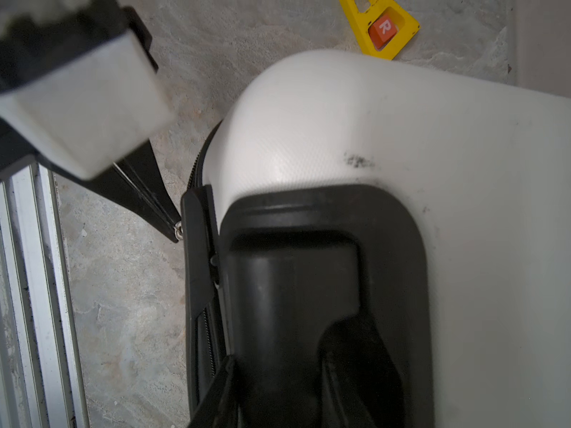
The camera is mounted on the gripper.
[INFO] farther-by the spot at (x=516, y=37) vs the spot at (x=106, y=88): 33.9 cm
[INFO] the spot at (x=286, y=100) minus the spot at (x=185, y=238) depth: -6.0 cm
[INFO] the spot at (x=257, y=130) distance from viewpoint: 7.4 cm
